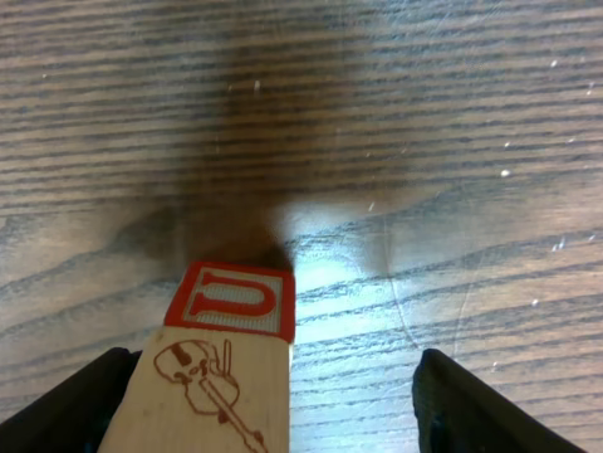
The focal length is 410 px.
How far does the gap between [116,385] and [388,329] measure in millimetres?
78

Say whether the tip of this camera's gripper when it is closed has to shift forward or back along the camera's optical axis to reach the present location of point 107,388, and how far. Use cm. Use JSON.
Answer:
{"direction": "back", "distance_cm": 2.1}

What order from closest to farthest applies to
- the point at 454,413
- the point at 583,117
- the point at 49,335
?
the point at 454,413, the point at 583,117, the point at 49,335

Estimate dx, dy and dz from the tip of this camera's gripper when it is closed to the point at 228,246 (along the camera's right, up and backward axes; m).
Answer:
(-0.011, 0.028, -0.017)

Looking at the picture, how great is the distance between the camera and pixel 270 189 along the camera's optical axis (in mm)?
105

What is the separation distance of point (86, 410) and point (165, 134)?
63 mm

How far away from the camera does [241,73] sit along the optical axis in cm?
9.2

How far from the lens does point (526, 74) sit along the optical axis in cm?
9.4

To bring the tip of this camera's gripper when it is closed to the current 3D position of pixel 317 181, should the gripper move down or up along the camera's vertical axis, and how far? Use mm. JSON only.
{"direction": "up", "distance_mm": 45}

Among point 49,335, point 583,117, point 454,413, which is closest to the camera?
point 454,413

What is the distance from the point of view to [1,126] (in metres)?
0.10

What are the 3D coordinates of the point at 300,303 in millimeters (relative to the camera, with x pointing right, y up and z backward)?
(0, -23, -120)

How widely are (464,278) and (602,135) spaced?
4.6 cm

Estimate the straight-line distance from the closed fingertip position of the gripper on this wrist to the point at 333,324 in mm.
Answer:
34

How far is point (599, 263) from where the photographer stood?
0.12 meters

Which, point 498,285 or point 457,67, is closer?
point 457,67

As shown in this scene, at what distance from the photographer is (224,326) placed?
0.09m

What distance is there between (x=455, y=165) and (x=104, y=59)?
8.7 cm

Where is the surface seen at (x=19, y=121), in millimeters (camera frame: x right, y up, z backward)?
(-71, 26, -96)

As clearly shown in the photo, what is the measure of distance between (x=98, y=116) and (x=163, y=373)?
0.06m

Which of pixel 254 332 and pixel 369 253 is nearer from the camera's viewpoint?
pixel 254 332

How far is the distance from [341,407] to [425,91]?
10.1 centimetres

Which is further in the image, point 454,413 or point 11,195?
point 11,195

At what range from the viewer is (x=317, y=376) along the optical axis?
0.13 m

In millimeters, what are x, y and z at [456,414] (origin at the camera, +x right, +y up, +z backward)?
(28, -34, -75)

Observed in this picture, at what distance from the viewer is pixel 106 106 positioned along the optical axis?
0.10 metres

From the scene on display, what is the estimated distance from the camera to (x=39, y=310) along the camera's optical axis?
0.395 feet
